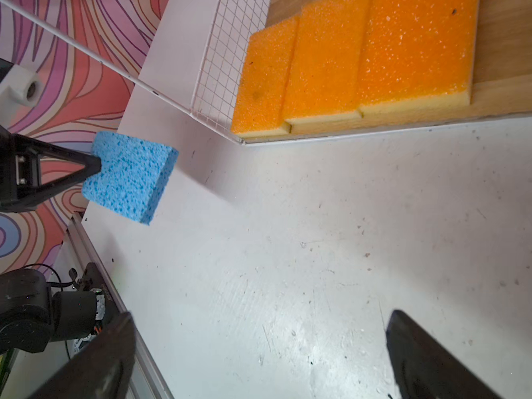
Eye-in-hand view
Going to the yellow sponge @ (x=321, y=92) after the blue sponge @ (x=127, y=187), would the gripper head right or left? right
Counting the blue sponge @ (x=127, y=187) and the yellow sponge @ (x=321, y=92), how many lie further left in the image than the yellow sponge @ (x=321, y=92): one or none? one
